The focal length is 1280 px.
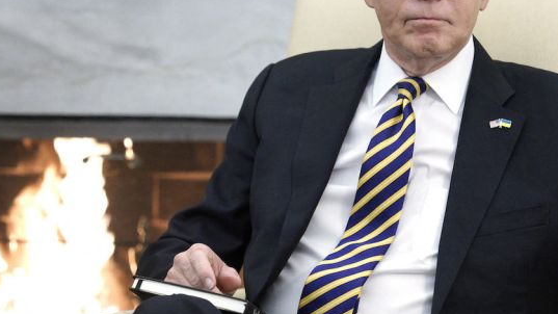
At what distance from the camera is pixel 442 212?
1.91 meters

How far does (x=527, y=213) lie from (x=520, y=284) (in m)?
0.10

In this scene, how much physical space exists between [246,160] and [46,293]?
1583 millimetres

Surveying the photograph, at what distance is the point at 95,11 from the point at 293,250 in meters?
1.62

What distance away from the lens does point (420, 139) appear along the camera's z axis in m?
1.98

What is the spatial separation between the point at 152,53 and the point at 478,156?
1631mm

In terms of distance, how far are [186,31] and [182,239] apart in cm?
141

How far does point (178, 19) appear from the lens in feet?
11.0

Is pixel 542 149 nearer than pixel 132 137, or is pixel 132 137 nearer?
pixel 542 149

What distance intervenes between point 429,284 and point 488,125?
0.26 meters

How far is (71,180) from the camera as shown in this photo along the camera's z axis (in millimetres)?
3522

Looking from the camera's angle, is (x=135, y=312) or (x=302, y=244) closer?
(x=135, y=312)

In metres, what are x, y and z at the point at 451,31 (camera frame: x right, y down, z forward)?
(0.27, -0.19, 1.97)

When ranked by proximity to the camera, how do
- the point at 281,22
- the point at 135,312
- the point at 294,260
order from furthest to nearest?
1. the point at 281,22
2. the point at 294,260
3. the point at 135,312

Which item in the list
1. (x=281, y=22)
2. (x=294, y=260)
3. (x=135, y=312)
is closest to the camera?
(x=135, y=312)

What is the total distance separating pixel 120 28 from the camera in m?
3.39

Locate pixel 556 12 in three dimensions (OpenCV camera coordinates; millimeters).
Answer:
(475, -246, 2173)

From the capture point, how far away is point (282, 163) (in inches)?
79.7

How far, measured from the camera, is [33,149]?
3.54m

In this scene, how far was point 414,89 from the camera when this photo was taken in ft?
6.56

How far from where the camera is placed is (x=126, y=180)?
351cm

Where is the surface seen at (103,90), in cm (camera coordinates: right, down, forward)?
(-46, -17, 342)

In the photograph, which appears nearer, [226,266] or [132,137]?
[226,266]
